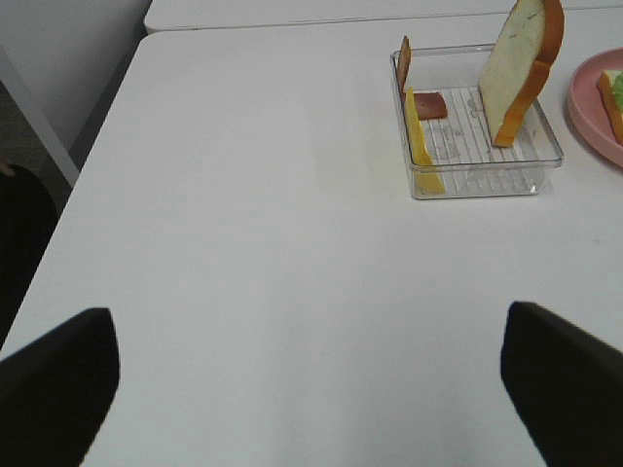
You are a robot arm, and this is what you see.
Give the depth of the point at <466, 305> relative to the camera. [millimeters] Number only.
387
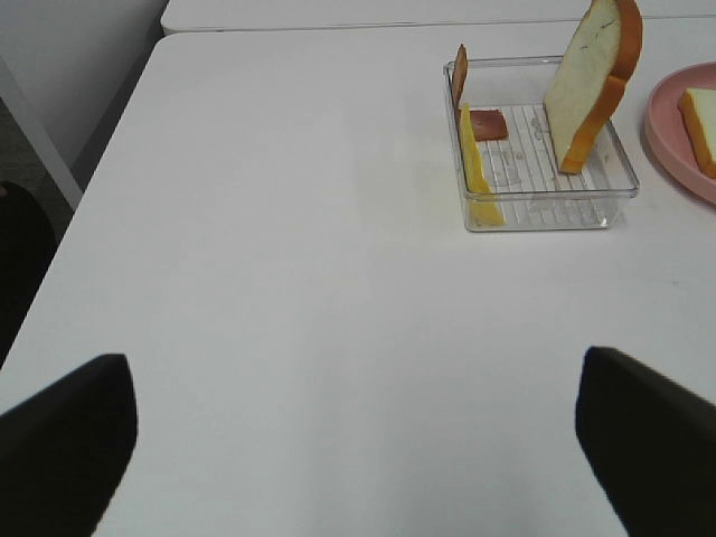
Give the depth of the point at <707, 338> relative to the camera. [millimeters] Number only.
393
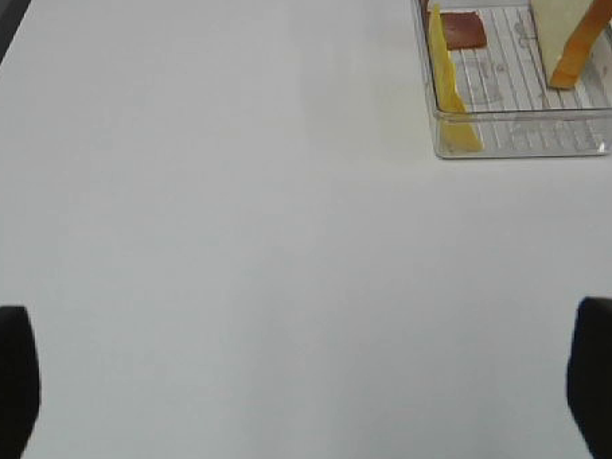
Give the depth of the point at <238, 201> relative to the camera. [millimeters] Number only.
447
